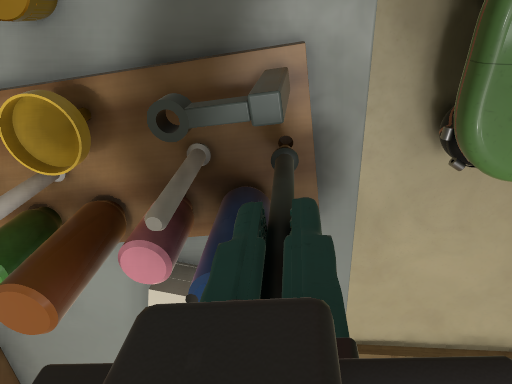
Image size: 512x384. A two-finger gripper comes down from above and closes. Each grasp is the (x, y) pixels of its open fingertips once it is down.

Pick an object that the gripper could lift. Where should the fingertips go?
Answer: [[220, 70], [229, 130]]

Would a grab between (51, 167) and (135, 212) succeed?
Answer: No

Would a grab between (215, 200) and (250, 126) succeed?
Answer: No

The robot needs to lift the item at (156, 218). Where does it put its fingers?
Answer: [[139, 183], [206, 206]]

